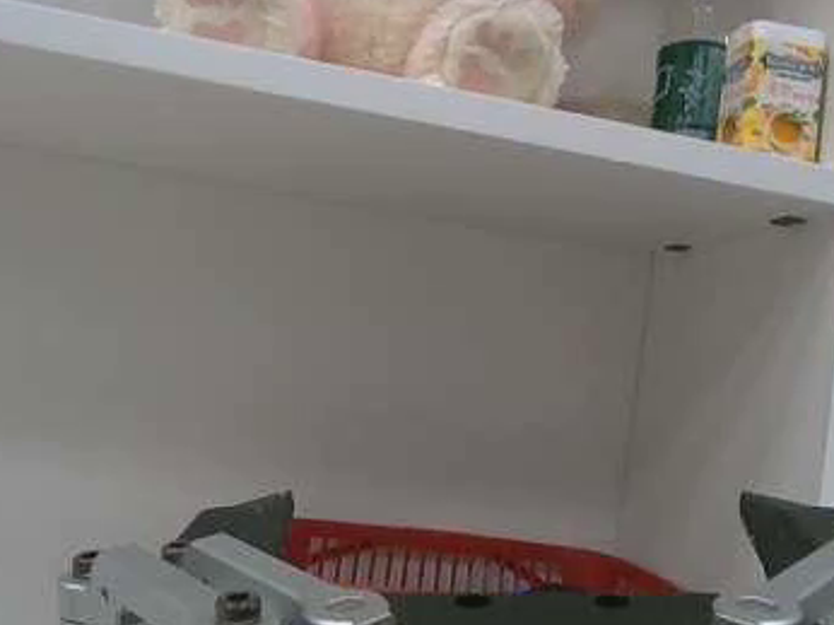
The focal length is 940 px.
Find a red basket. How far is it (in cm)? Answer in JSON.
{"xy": [379, 558], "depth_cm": 60.4}
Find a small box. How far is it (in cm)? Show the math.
Pixel: (777, 63)
Opposite edges: (725, 83), (823, 95)
Apparent span = √((823 - 725)² + (95 - 83)²) = 99 px
True span ≈ 4.9 cm
Distance = focal length × true span / apparent span = 940 × 4.9 / 99 = 46.5 cm
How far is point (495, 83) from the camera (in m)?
0.427
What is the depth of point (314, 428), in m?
0.610
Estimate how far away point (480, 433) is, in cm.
63.3
